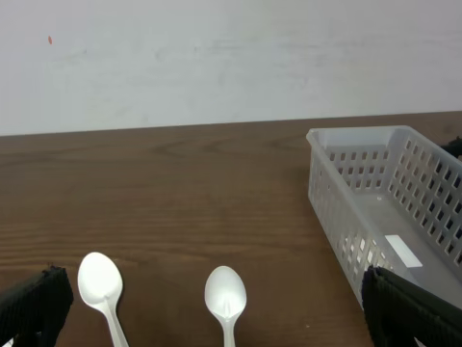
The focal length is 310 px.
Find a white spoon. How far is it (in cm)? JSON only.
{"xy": [225, 292], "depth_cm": 28.3}
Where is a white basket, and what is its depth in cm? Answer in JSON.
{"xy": [393, 189], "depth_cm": 39.2}
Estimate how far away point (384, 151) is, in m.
0.381
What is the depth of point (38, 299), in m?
0.081
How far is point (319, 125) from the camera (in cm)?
59.9
